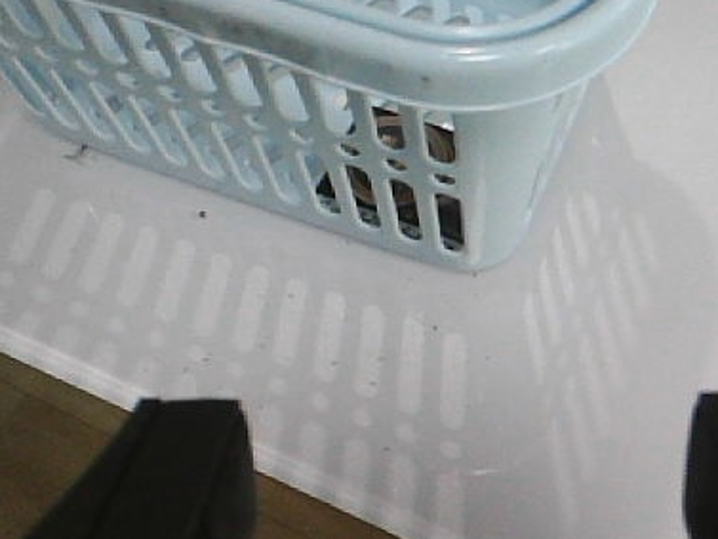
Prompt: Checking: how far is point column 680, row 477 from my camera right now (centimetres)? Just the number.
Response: 37.2

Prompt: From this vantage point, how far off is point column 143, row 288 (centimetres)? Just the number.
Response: 44.1

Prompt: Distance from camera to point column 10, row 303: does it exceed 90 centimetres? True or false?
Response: False.

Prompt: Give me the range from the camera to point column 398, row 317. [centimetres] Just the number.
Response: 42.0

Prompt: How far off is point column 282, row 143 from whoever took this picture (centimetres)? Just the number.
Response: 37.3

